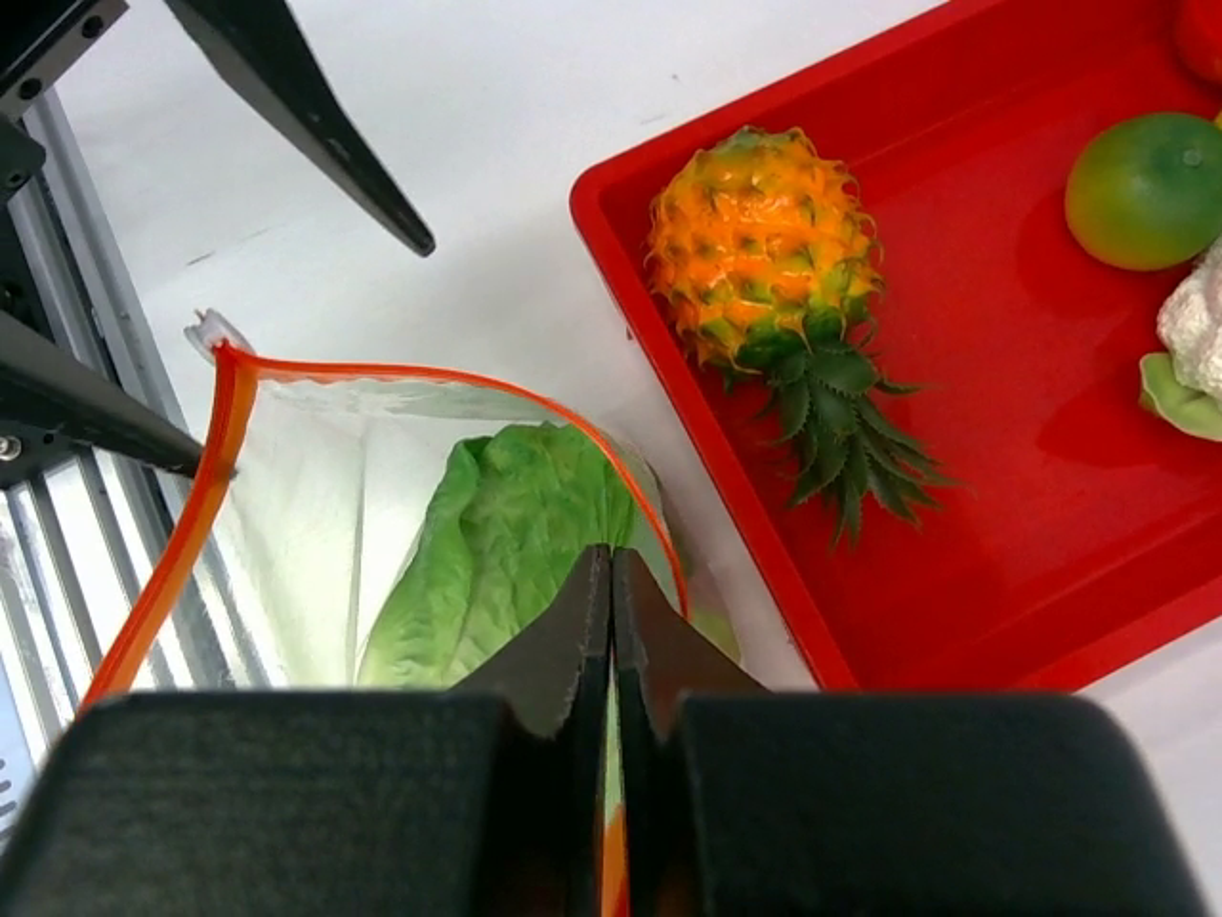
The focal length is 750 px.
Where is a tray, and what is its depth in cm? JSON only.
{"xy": [1072, 558], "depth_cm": 36.4}
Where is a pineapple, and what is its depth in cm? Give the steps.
Pixel: (766, 276)
Edge pixels: (714, 150), (870, 493)
Apparent span = √((870 − 714)² + (493 − 150)²) = 377 px
Actual span ≈ 16.0 cm
Distance from the camera = focal length × actual span / apparent span = 750 × 16.0 / 377 = 31.8 cm
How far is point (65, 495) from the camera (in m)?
0.406
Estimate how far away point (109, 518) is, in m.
0.403
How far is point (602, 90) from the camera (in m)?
0.443
